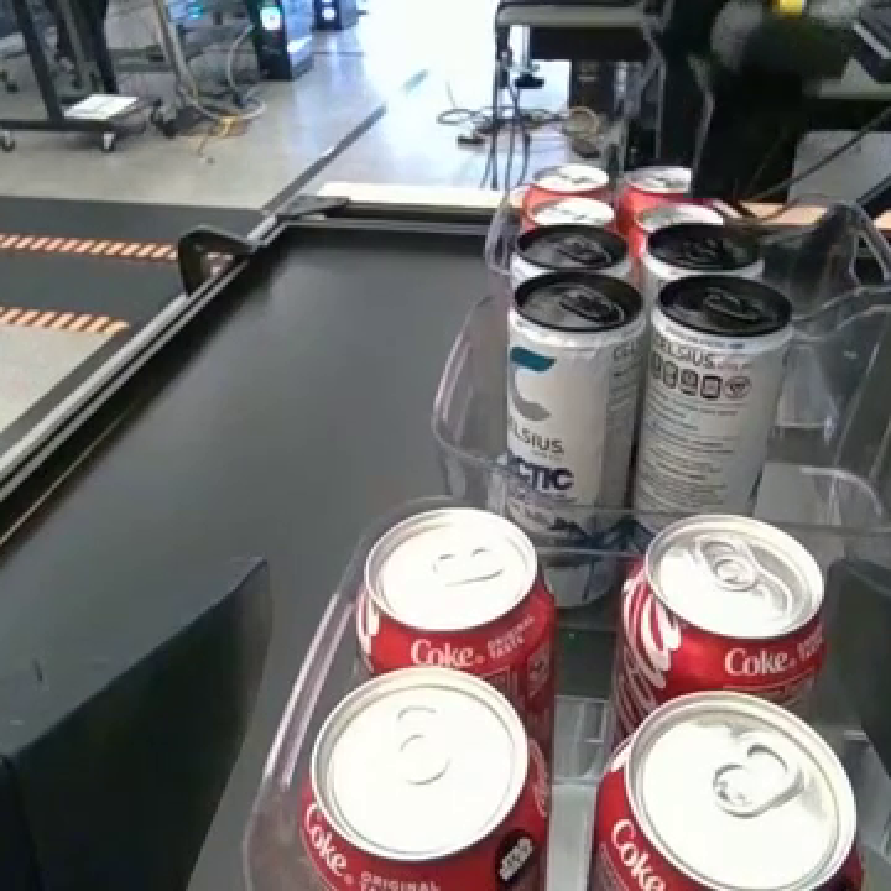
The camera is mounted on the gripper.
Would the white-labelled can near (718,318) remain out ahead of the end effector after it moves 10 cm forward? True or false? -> True
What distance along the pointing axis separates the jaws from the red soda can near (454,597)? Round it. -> Approx. 12 cm
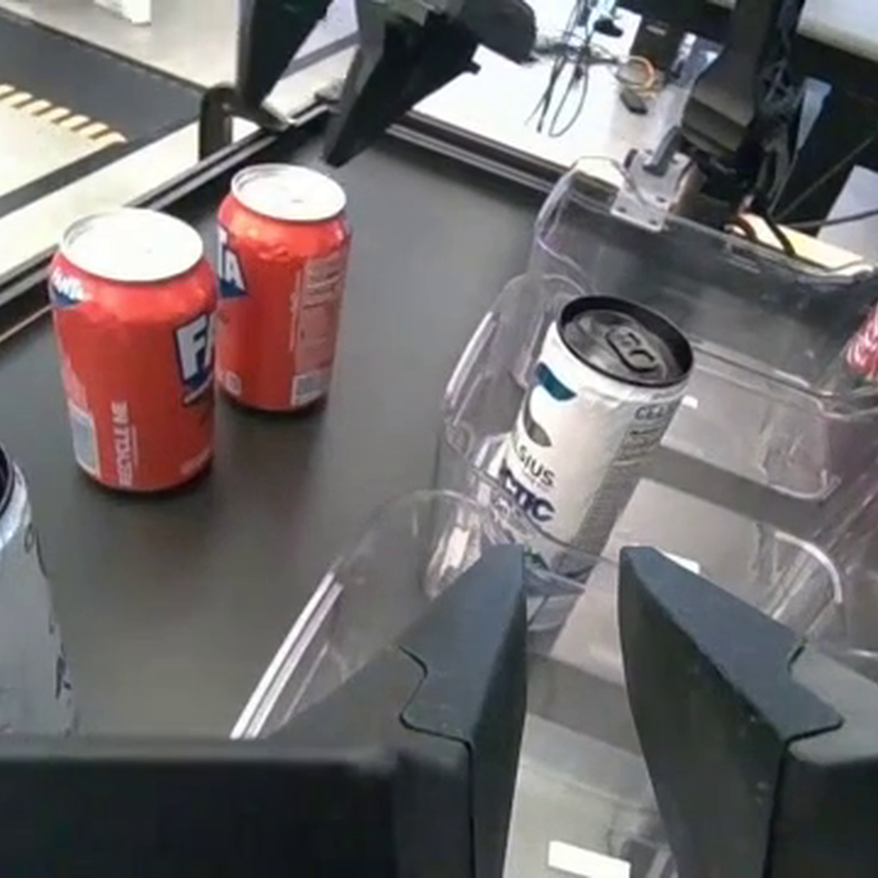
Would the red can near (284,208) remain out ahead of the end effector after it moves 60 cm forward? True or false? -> False
